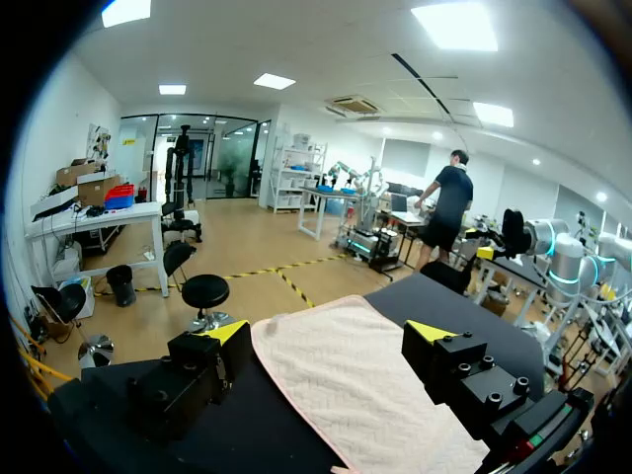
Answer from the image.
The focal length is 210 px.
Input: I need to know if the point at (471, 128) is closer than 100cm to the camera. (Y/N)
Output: N
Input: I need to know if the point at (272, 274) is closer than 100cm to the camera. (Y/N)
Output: N
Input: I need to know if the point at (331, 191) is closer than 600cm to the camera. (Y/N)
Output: Y
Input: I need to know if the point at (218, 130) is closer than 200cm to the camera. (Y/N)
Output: N
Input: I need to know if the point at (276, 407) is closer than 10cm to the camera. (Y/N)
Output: N
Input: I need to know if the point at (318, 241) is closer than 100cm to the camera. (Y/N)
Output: N
